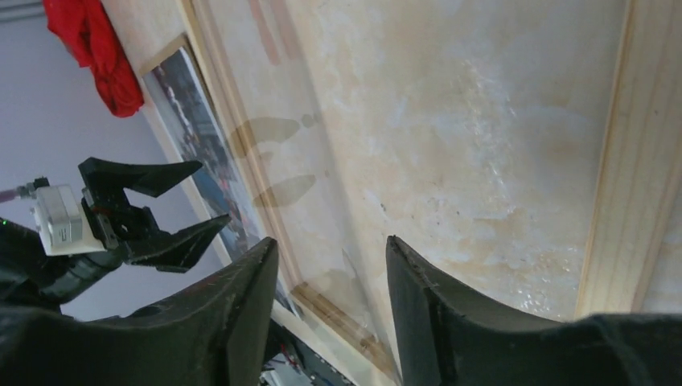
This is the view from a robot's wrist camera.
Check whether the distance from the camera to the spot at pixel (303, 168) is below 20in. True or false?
true
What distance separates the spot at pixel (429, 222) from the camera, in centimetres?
20.7cm or so.
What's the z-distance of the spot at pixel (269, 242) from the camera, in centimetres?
13.2cm from the camera.
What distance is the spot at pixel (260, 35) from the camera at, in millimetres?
Around 254mm.
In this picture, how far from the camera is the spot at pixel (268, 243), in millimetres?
It's 132mm away.
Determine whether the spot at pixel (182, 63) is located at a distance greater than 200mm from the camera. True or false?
true
